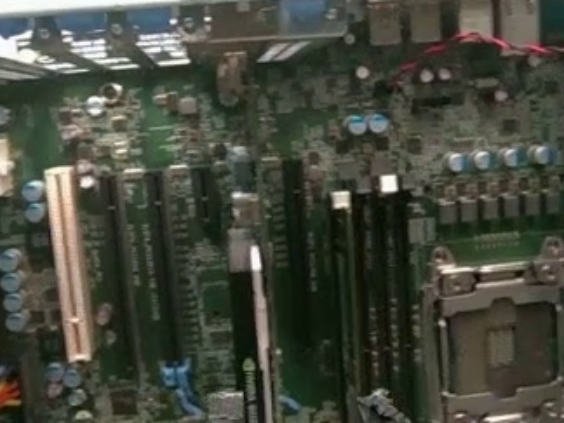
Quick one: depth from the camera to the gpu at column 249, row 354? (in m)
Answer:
Depth: 0.245 metres.
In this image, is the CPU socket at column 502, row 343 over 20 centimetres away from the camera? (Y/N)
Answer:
Y
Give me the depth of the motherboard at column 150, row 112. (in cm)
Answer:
Roughly 30.3 centimetres.
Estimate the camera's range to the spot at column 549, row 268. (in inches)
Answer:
It's 12.9 inches away.
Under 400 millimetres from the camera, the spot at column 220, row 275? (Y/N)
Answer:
Y
